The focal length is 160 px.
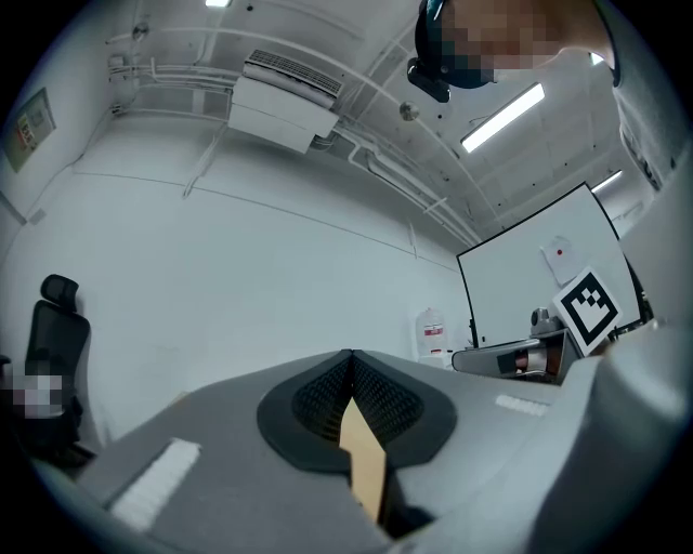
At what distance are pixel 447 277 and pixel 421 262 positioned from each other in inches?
29.70

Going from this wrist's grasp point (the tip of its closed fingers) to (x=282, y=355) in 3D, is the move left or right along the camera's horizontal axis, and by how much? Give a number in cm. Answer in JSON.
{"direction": "left", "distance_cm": 41.0}

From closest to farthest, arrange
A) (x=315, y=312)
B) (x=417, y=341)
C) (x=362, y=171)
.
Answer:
(x=315, y=312) → (x=417, y=341) → (x=362, y=171)

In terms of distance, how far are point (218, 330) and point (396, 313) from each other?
4.727 feet

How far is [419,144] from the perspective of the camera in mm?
1867

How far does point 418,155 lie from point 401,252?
5.200ft

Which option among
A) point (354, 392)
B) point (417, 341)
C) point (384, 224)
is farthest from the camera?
point (384, 224)

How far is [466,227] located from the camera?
2.391 m

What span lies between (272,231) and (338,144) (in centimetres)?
148.4

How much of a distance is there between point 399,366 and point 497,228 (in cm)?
533.0

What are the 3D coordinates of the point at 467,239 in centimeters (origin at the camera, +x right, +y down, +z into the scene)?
(227.8, -66.0, 268.9)

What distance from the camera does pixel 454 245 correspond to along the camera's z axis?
3.208 metres

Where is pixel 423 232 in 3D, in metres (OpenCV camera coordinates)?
(1.248, -0.694, 2.505)

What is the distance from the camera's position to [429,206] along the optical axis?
6.420ft

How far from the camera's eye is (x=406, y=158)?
1735 millimetres

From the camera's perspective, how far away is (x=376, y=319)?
4.507 ft

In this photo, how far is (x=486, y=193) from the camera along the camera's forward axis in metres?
2.604

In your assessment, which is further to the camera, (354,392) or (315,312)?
(315,312)

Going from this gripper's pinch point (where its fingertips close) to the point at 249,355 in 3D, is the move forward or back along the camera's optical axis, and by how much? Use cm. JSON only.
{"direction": "forward", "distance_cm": 68.7}

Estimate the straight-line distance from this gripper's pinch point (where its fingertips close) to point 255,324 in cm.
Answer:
98.1

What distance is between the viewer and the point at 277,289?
101.7 centimetres

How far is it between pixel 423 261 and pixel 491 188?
2465mm

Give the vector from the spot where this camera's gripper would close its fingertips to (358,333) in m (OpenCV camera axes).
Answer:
(0.077, 0.418, 1.127)

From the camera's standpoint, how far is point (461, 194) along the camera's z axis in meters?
2.799

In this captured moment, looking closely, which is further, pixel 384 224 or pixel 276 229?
pixel 384 224

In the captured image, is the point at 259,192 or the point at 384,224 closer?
the point at 259,192

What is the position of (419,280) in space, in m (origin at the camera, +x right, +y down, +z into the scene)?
(0.893, 0.084, 1.941)
